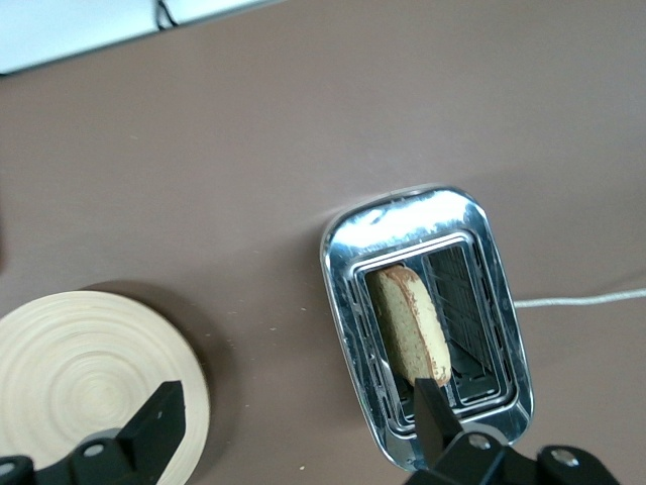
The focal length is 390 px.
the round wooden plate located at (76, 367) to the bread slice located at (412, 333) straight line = 18 in
